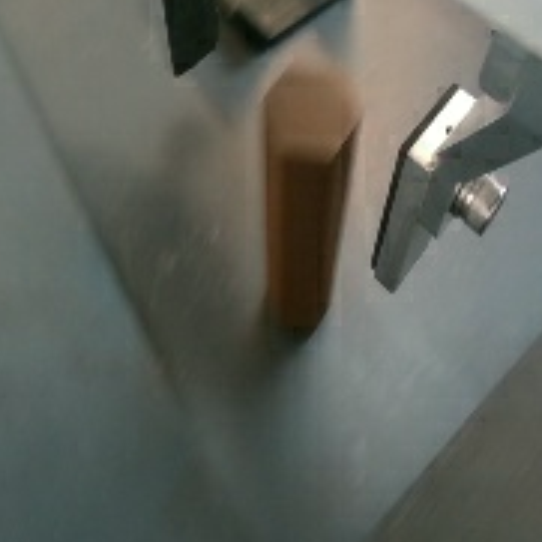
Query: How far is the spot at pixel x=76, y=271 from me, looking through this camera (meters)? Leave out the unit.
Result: 0.215
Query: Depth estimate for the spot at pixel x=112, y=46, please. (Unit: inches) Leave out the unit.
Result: 12.3
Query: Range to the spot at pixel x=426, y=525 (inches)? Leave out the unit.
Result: 7.0
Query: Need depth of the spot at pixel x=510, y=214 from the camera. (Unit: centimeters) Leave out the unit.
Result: 25.5
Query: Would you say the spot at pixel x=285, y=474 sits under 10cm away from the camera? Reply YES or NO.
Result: NO.
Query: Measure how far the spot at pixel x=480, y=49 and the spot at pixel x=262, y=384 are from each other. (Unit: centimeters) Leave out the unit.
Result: 22.5
